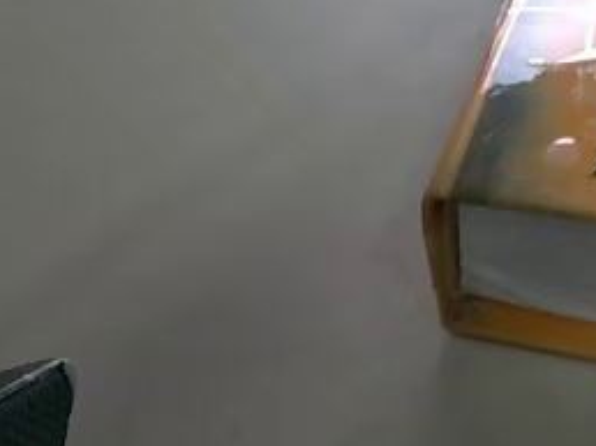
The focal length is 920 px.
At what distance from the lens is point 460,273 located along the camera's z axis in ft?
0.447

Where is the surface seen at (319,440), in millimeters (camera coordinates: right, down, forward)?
(3, 31, 128)

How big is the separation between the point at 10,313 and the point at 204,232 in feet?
0.117

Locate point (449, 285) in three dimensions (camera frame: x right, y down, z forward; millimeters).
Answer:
(23, 10, 137)

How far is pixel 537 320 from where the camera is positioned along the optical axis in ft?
0.446

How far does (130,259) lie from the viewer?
0.521 feet

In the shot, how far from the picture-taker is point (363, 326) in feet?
0.471

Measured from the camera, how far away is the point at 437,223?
0.429ft

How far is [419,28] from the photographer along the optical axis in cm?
20.5

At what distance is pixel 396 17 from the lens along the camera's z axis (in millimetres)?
209

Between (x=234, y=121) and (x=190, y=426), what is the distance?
0.245 ft

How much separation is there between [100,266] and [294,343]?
0.039m

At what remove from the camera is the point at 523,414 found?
0.130m

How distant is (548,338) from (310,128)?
6.8cm

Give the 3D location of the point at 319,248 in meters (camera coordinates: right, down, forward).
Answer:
(0.004, 0.005, 0.157)

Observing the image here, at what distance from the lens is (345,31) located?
207 millimetres

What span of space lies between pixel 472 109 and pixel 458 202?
19 mm
